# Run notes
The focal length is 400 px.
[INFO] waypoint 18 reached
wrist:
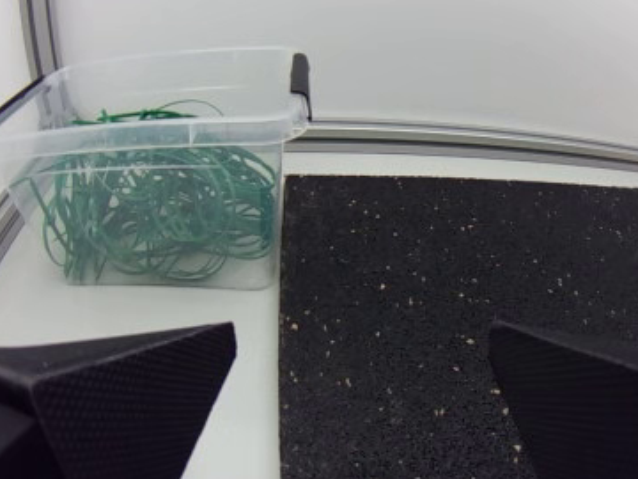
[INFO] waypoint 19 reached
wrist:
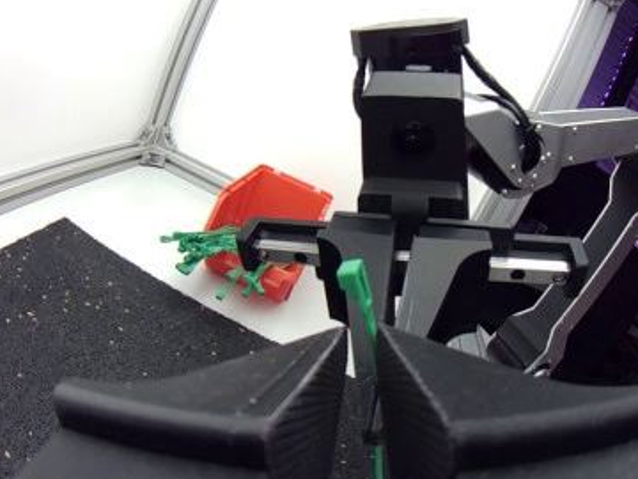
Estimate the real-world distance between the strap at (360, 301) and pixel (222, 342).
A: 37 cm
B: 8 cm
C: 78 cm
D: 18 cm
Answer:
A
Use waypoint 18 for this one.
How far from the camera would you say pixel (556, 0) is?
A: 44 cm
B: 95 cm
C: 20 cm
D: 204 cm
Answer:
A
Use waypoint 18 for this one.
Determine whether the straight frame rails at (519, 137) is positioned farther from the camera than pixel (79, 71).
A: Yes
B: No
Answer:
A
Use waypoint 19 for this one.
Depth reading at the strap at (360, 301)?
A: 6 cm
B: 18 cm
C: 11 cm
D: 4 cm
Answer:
C
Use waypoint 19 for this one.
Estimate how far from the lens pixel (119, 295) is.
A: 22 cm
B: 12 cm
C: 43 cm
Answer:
C
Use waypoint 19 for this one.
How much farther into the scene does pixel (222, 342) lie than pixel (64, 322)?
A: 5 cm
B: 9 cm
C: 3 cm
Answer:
B
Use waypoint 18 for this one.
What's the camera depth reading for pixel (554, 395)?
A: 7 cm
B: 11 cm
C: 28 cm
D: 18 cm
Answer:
A
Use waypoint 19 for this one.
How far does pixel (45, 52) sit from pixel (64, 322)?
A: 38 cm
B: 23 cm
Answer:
A
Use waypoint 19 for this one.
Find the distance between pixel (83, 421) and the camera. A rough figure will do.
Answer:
4 cm.
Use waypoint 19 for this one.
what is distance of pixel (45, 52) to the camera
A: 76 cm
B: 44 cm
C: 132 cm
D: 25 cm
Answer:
B
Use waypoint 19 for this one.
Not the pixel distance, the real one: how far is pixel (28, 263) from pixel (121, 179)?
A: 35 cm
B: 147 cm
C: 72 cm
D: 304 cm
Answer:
A
